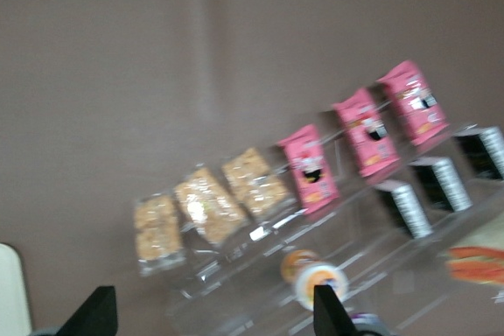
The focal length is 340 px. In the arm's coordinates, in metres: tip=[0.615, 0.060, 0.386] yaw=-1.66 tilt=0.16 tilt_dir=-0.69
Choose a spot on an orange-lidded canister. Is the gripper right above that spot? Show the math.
Orange-lidded canister: at (312, 278)
Where the gripper would land: (213, 208)
Gap right in the picture ≈ 0.112 m
Gap up in the picture ≈ -0.070 m
Picture right, in the arm's axes = (cos(yaw), sin(yaw)) = (cos(-1.66), sin(-1.66)) = (-0.089, -0.996)
Picture up, in the arm's axes = (-sin(yaw), cos(yaw)) = (0.996, -0.089)
Move = gap right * picture right + gap up * picture up = 0.112 * (-0.089, -0.996) + (-0.070) * (0.996, -0.089) = (-0.080, -0.105) m
Goal = tip + move = (0.615, 0.060) + (-0.080, -0.105) = (0.535, -0.045) m
Length of the move = sqrt((-0.080)^2 + (-0.105)^2) = 0.132 m
Lined up (within 0.02 m)? 0.132 >= 0.02, so no
